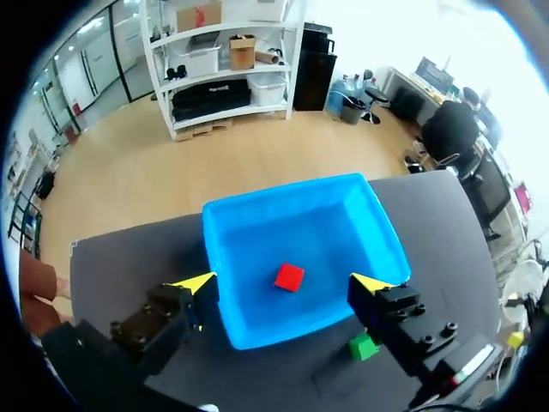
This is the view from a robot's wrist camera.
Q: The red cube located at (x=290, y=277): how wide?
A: about 29 millimetres
